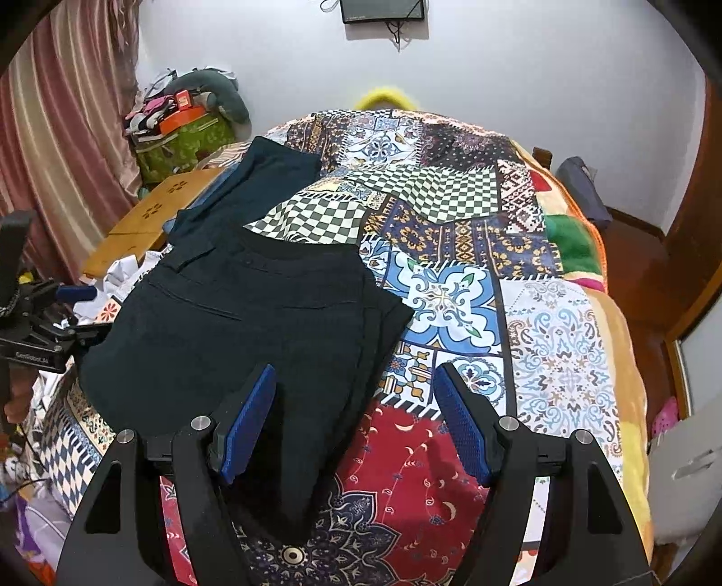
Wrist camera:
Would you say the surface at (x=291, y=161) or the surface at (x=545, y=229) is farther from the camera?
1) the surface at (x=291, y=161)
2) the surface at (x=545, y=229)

1

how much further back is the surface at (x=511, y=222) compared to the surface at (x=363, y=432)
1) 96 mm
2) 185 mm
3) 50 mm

2

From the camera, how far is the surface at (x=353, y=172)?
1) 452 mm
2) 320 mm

1

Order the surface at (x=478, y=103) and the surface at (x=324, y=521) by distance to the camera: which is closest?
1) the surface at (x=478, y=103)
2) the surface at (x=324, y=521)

2

